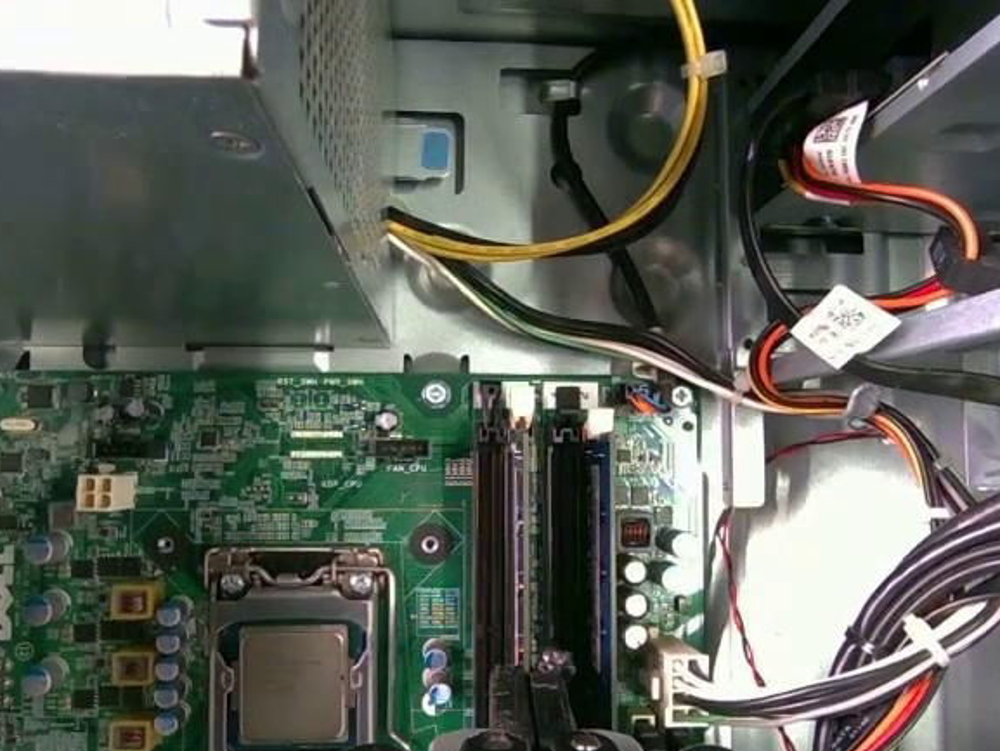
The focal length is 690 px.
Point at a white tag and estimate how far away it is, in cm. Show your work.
Location: (846, 325)
Opposite edges: (819, 301), (867, 349)
Size in pixels = √((867 - 819)² + (349 - 301)²) = 68 px
Actual size ≈ 1.4 cm
Distance = focal length · actual size / size in pixels = 690 · 1.4 / 68 = 14.2 cm
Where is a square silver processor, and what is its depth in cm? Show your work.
Location: (292, 694)
Opposite edges: (292, 626), (292, 744)
Size in pixels = 744 - 626 = 118 px
Actual size ≈ 3.2 cm
Distance = focal length · actual size / size in pixels = 690 · 3.2 / 118 = 18.7 cm
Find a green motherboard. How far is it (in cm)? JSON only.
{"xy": [203, 576], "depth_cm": 19.4}
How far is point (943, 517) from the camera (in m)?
0.166
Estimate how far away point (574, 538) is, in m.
0.190
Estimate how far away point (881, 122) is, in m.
0.148
